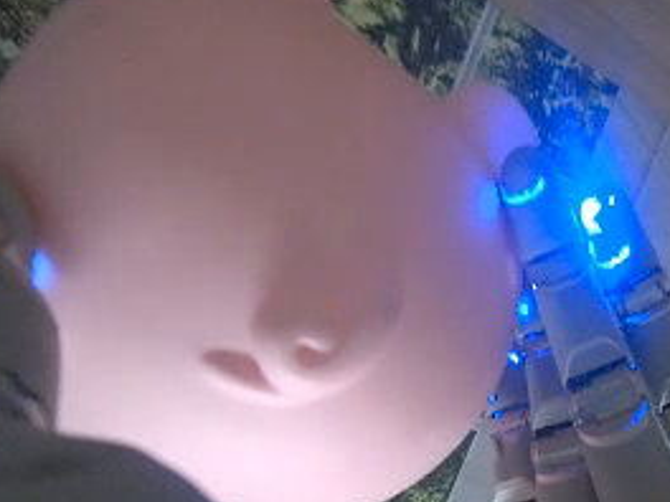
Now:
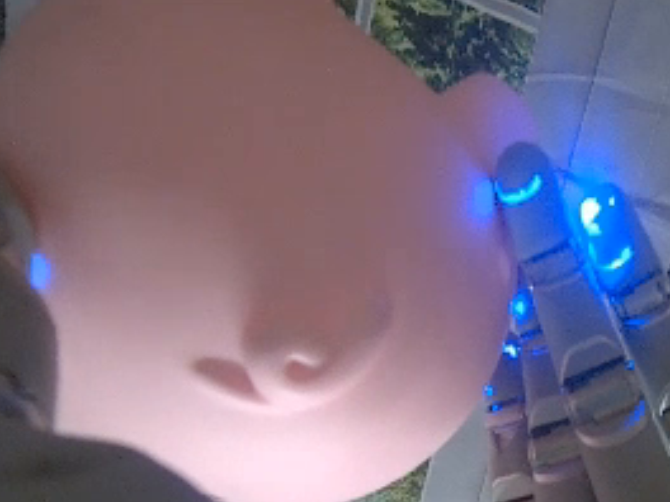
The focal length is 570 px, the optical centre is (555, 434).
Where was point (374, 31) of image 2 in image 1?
hidden
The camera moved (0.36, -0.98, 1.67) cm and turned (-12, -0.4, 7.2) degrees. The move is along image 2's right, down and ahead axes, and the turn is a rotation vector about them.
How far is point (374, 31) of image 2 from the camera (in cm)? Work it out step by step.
Match in image 1: hidden, so can't triangulate
Depth by eye ~ 39.0 cm
